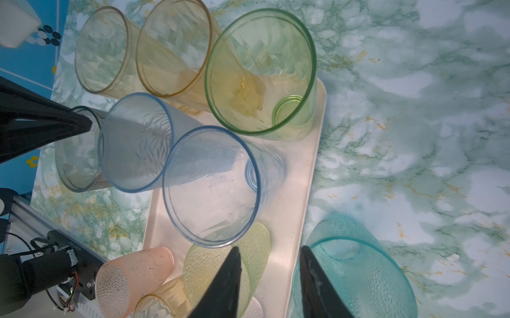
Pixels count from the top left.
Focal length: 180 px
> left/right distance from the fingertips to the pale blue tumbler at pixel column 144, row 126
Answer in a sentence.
The TCP must translate sideways to align with the pale blue tumbler at pixel column 144, row 126, by 4.8 in to the left.
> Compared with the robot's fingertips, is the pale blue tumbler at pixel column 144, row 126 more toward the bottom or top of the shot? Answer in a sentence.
The pale blue tumbler at pixel column 144, row 126 is nearer the top of the shot than the robot's fingertips.
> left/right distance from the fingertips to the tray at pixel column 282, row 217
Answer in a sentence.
The TCP must translate sideways to align with the tray at pixel column 282, row 217, by 0.9 in to the right.
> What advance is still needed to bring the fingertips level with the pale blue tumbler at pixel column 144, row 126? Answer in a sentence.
Along the tool axis, the pale blue tumbler at pixel column 144, row 126 sits beyond the tool tip by 4.3 in.
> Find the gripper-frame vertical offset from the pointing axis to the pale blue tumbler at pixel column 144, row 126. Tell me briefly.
Move 1.3 in up.
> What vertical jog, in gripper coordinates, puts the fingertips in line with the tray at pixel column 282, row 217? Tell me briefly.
Shift 3.9 in down.
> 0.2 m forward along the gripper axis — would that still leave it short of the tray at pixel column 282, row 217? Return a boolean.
false
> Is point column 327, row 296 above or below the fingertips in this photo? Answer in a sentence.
In the photo, point column 327, row 296 is below the fingertips.
